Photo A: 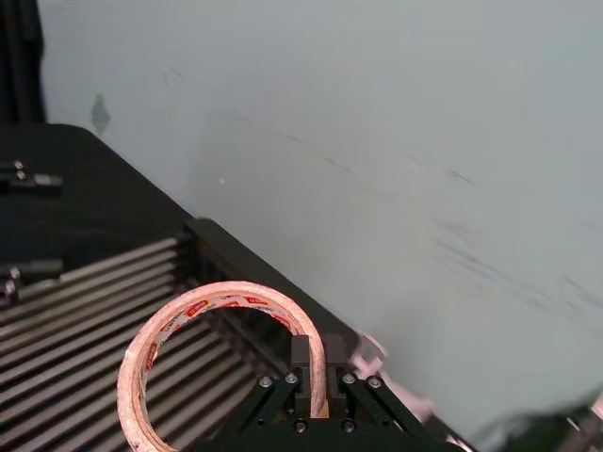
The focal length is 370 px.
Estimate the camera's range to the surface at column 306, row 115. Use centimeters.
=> 39.3 cm, roughly.
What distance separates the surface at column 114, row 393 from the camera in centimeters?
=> About 29.5 cm.
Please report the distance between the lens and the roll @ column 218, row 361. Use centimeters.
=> About 34.3 cm from the camera.
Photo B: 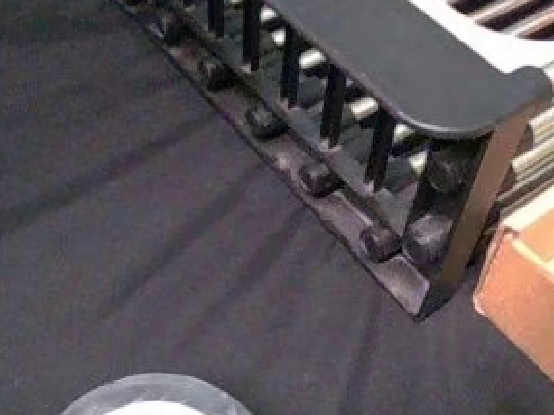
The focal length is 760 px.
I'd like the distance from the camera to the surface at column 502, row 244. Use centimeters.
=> 21.2 cm.
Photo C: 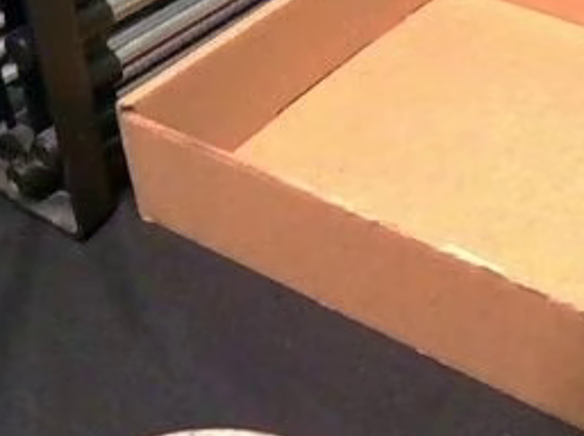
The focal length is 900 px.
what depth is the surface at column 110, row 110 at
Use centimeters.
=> The camera is 27.0 cm from the surface at column 110, row 110.
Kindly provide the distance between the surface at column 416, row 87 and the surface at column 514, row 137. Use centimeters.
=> Close to 4.5 cm.
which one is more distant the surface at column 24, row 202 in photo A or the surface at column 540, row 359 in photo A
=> My answer is the surface at column 24, row 202 in photo A.
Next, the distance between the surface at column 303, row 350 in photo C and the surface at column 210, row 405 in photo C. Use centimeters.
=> About 3.0 cm, straight-line.
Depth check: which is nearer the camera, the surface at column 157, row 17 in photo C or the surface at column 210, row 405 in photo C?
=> That's the surface at column 210, row 405 in photo C.
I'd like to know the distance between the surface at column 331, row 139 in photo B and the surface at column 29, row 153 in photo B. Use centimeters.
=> My estimate is 10.9 cm.
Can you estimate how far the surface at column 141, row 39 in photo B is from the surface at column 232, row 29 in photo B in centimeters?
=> Approximately 4.5 cm.
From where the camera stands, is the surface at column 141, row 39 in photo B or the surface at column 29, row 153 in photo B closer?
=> the surface at column 29, row 153 in photo B
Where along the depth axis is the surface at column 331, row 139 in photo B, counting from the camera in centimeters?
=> Approximately 24.9 cm.
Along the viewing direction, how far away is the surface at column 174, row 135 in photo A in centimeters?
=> Approximately 55.8 cm.
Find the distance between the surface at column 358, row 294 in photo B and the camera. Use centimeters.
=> Somewhere near 24.0 cm.
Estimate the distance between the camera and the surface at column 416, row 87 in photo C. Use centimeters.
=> Somewhere near 33.9 cm.
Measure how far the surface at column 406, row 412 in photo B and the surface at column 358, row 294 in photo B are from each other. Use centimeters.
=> ~4.1 cm
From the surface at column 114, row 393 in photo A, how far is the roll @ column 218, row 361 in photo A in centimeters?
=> Looks like 8.8 cm.
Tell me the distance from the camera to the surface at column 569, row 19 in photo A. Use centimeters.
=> The depth is 24.1 cm.
